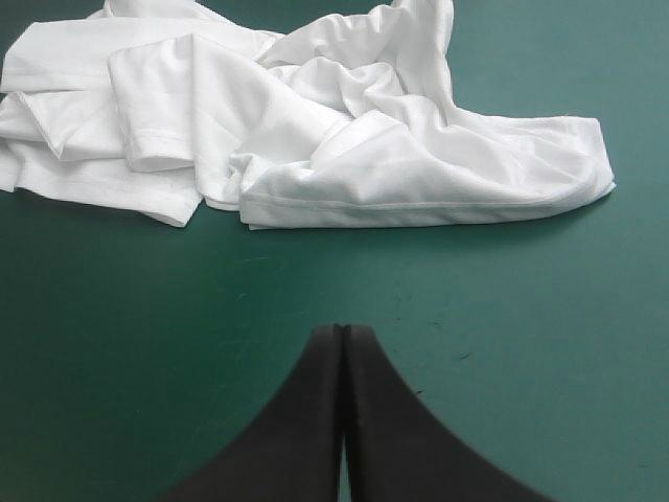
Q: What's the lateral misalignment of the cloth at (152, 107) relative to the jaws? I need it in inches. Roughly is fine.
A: My estimate is 5 in to the left.
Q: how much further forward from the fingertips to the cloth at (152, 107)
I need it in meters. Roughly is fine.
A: Close to 0.29 m.
